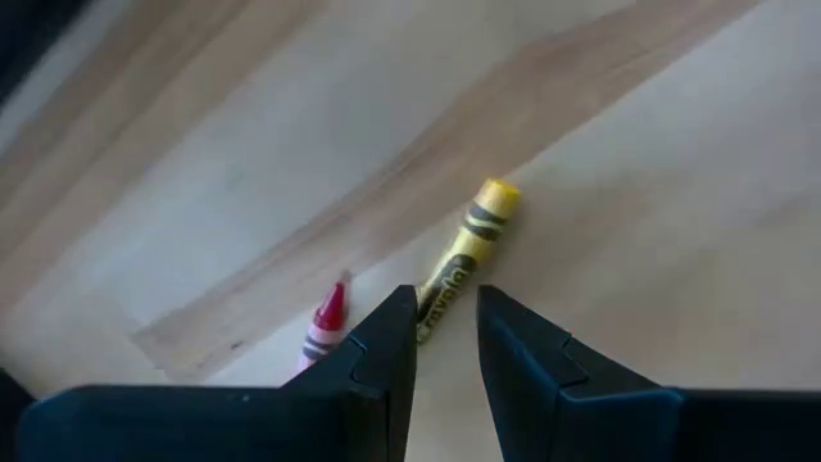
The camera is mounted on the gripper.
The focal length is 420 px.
[request] In a Ken Burns effect going from the yellow crayon at (x=473, y=238) to the red crayon at (x=323, y=322), does the view drift left or right?
[reply] left
[request] Which side of the photo, bottom or top, should a crop start from so that the red crayon at (x=323, y=322) disappears before the yellow crayon at (x=473, y=238)?
[reply] bottom
[request] After a horizontal mirror of the image, is the yellow crayon at (x=473, y=238) found to the right or left of the red crayon at (x=323, y=322)?
[reply] left
